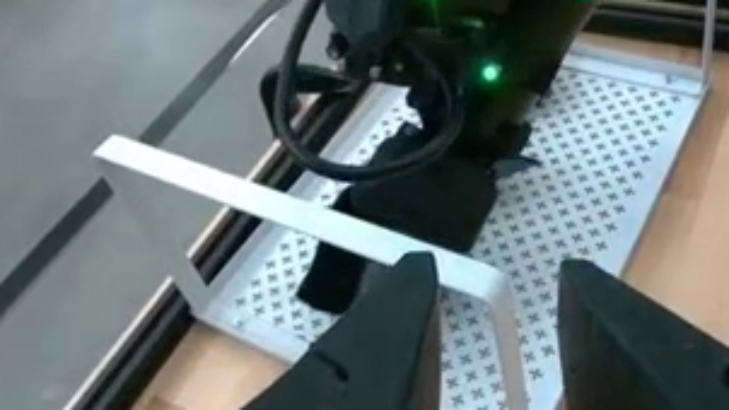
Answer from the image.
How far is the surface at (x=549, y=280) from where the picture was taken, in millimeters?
466 millimeters
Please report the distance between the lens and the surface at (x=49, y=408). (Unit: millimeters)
1570 millimeters
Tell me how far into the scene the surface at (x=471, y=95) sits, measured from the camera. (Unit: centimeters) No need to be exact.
38 centimeters
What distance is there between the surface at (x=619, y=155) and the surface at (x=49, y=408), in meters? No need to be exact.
1.37 meters
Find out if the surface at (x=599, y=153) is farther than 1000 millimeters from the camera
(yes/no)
No
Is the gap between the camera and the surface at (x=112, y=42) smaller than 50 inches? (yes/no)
No
